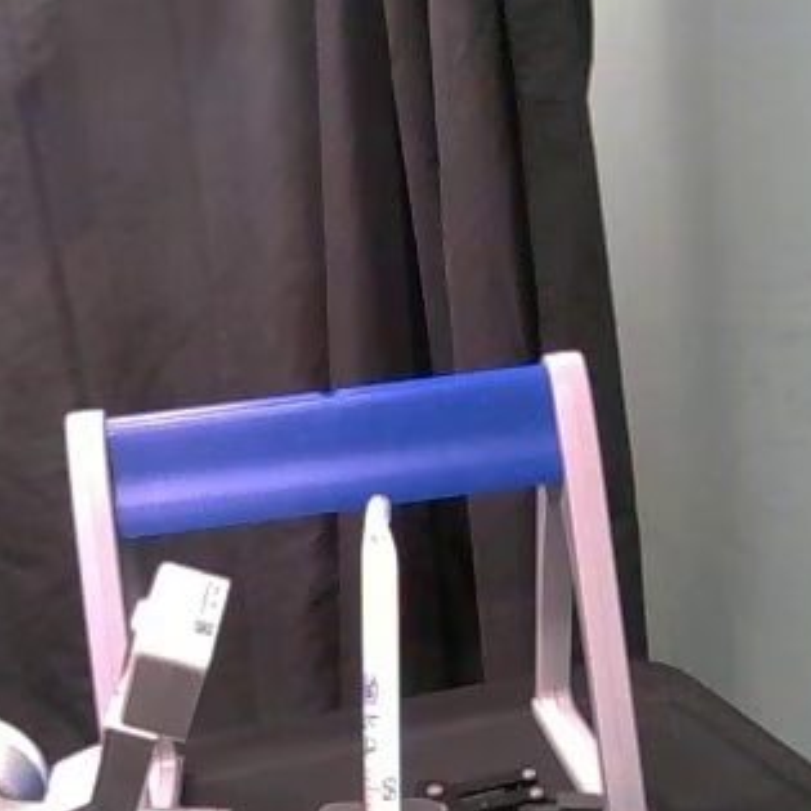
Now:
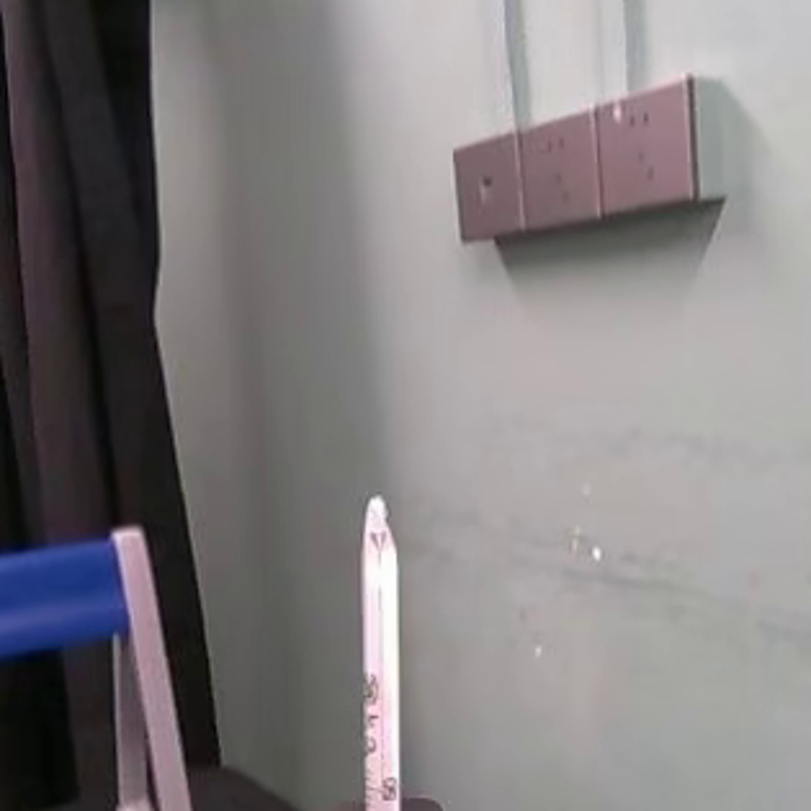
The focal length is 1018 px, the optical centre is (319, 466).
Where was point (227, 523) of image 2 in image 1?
[660, 381]
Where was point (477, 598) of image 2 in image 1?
out of view
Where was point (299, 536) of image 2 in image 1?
[756, 395]
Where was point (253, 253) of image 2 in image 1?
[712, 38]
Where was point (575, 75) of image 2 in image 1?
out of view
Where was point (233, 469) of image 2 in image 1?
[670, 316]
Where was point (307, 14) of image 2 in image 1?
out of view
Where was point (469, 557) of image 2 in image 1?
out of view
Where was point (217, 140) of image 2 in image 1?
out of view
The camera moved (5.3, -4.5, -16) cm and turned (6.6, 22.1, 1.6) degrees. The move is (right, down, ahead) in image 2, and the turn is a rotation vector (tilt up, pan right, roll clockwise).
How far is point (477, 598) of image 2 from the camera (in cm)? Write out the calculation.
Same point in image 1: out of view, so can't triangulate
Depth by eye ≈ 106.5 cm
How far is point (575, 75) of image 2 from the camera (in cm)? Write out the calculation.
Same point in image 1: out of view, so can't triangulate
Depth by eye ≈ 84.9 cm
